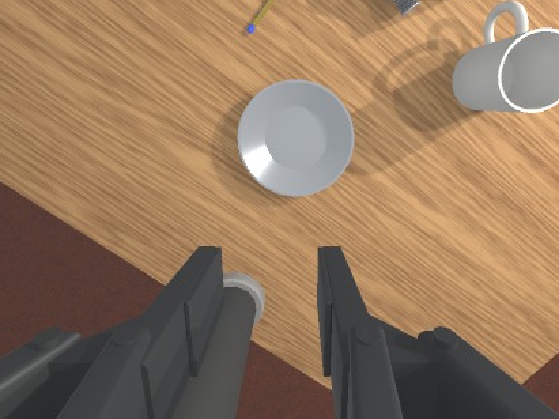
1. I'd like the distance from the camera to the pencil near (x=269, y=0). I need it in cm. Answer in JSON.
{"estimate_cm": 34.9}
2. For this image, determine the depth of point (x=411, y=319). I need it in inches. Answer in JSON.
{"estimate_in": 19.4}
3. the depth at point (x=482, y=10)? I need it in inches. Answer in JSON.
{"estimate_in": 13.4}
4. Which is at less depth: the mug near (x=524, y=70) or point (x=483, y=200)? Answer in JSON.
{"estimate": "mug near (x=524, y=70)"}
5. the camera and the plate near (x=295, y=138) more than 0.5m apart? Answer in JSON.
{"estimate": false}
